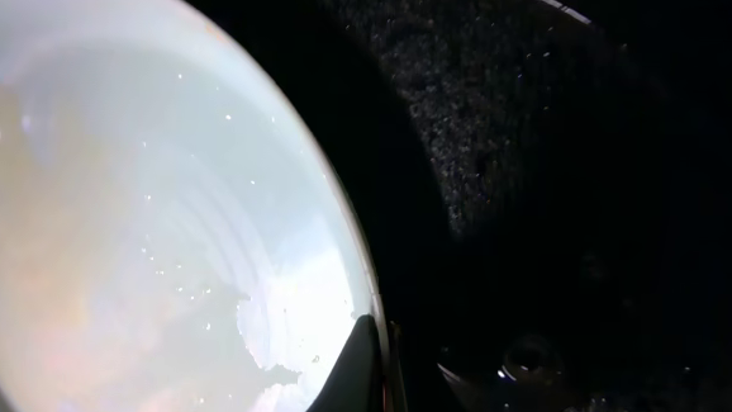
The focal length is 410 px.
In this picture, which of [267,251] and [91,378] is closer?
[267,251]

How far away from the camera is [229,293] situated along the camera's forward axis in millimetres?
112

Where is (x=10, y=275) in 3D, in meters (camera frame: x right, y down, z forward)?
(-0.126, 0.025, 0.147)

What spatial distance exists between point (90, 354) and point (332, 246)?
10.7 cm

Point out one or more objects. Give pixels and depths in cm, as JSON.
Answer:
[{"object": "mint plate", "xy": [139, 223], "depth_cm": 11.7}]

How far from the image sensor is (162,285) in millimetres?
121

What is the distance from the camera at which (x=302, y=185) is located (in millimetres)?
97

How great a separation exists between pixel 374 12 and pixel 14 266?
151mm

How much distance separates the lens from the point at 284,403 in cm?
11.5

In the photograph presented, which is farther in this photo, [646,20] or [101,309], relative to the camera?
[101,309]

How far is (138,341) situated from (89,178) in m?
0.053

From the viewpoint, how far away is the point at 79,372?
0.147m

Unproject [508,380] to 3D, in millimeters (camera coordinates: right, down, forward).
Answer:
(32, 40, 93)

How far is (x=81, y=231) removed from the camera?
5.11 inches

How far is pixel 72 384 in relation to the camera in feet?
0.487

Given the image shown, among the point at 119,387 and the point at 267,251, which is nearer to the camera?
the point at 267,251

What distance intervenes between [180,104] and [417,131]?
6.2cm

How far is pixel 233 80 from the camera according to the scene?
99 mm
